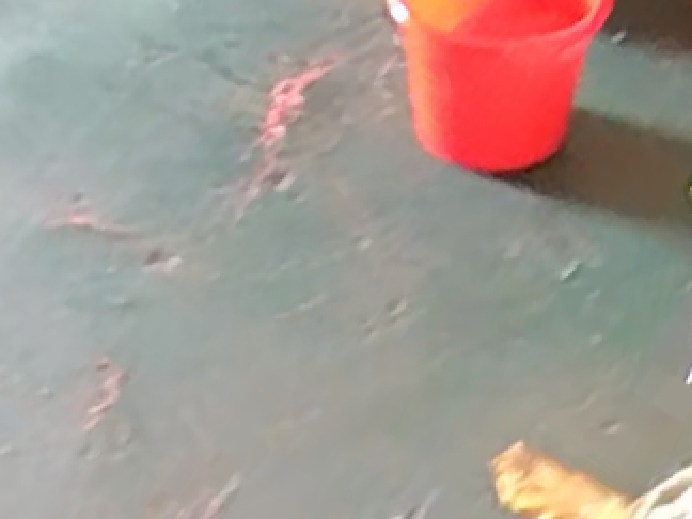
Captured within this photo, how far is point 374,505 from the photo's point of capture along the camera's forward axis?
3.394ft

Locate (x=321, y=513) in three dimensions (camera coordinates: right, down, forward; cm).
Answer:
(-1.8, 19.9, 103.6)

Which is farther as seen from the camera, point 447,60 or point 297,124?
point 297,124

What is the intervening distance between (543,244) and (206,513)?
0.412 m

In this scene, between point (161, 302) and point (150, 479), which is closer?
point (150, 479)

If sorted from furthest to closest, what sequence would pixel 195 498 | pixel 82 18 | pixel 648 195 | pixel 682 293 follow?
pixel 82 18, pixel 648 195, pixel 682 293, pixel 195 498

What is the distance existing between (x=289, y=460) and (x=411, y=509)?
0.371ft

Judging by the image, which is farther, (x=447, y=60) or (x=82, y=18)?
(x=82, y=18)

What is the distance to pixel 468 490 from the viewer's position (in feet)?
3.414

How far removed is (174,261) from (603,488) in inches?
18.31

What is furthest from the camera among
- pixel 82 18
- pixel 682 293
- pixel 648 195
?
pixel 82 18

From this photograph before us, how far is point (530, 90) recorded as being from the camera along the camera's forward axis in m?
1.195

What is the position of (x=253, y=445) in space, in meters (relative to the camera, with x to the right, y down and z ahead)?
(-0.075, 0.152, 1.086)

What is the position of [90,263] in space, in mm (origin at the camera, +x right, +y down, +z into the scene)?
(-240, 3, 1254)

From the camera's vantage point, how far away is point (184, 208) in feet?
4.288

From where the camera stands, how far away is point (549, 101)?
3.992 ft

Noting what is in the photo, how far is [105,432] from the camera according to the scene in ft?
3.584

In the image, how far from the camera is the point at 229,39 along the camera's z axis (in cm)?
151.3

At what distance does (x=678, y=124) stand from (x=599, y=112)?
4.08 inches

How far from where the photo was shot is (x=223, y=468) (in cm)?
107.1

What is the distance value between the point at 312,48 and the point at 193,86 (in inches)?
6.08

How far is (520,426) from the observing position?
43.23 inches

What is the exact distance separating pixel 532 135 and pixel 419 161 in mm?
151
